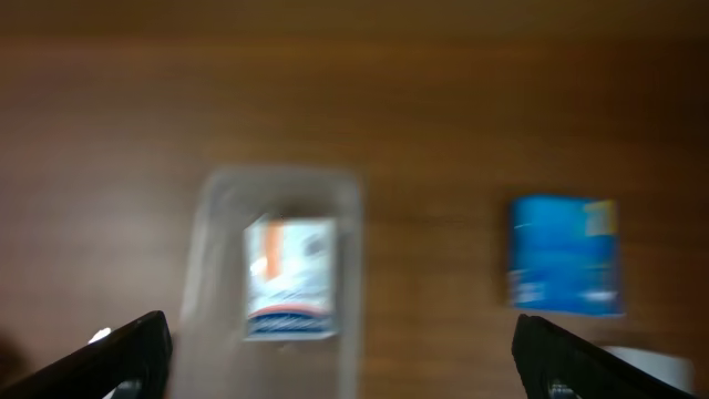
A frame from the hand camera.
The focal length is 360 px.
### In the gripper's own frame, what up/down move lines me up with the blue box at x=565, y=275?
0.142 m down

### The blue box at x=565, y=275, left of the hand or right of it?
Right

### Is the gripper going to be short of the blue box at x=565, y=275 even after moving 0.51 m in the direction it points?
No

